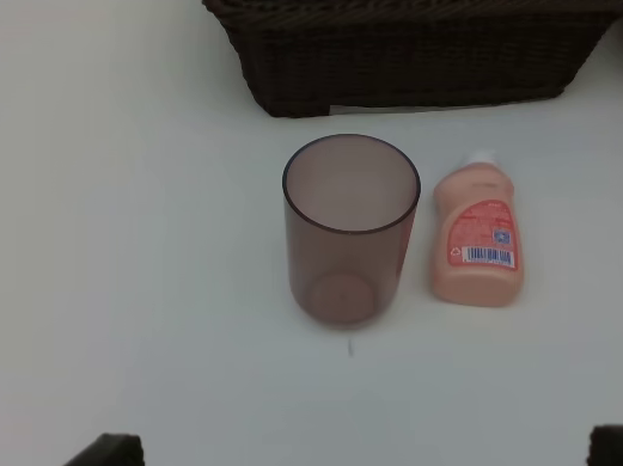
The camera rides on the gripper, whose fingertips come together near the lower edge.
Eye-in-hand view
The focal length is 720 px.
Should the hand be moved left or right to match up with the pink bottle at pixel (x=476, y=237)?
The answer is right.

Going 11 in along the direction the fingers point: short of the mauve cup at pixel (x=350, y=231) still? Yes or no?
No.

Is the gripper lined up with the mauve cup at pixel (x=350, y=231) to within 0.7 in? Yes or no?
No.

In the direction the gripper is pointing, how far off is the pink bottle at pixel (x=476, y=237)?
About 30.1 cm.

